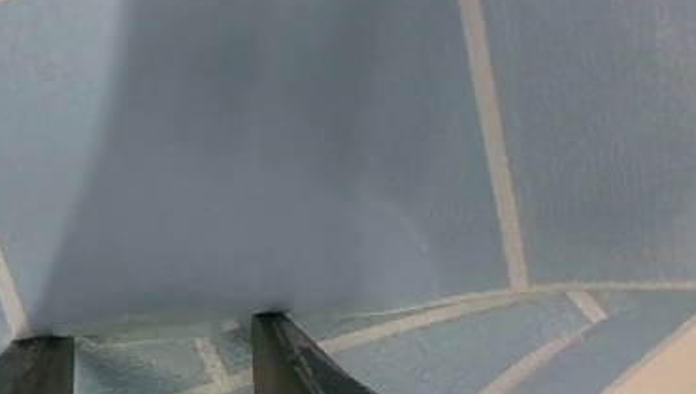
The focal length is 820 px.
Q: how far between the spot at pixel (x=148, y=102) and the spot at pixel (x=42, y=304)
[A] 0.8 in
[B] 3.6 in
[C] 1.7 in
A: [C] 1.7 in
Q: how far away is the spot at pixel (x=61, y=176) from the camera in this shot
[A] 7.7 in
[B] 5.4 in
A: [B] 5.4 in
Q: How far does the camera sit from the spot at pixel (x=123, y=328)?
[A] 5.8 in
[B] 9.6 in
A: [A] 5.8 in
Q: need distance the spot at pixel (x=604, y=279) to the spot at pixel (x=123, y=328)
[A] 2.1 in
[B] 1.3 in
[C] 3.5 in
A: [C] 3.5 in
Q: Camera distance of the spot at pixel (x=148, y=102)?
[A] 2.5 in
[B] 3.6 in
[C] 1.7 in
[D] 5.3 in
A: [D] 5.3 in
